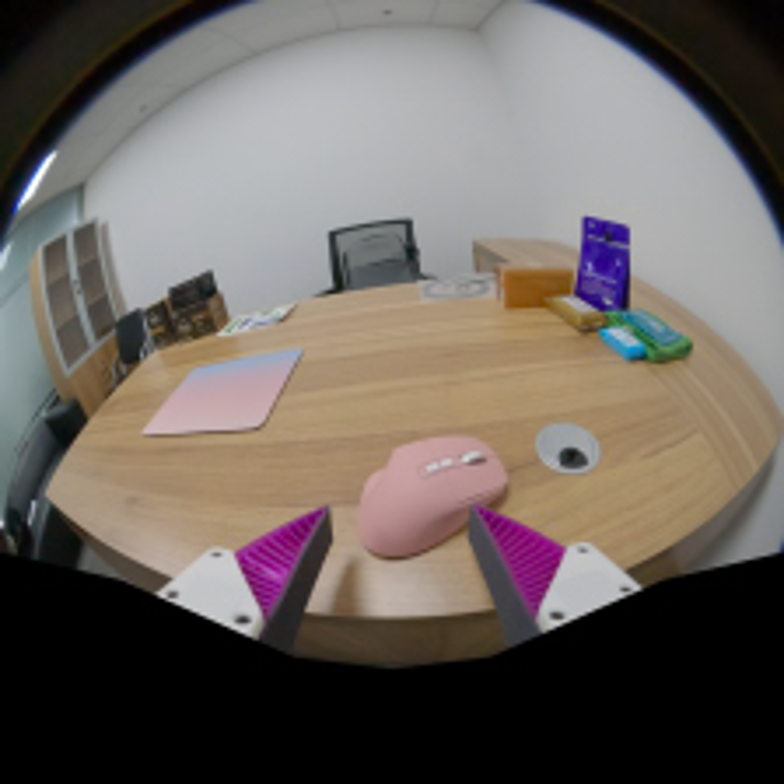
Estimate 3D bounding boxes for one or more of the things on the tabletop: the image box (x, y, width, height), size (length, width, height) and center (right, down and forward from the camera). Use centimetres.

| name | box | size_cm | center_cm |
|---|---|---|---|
| pink computer mouse | [357, 438, 151, 118] | [11.5, 6.5, 4.4] | [3.0, 7.3, 21.1] |

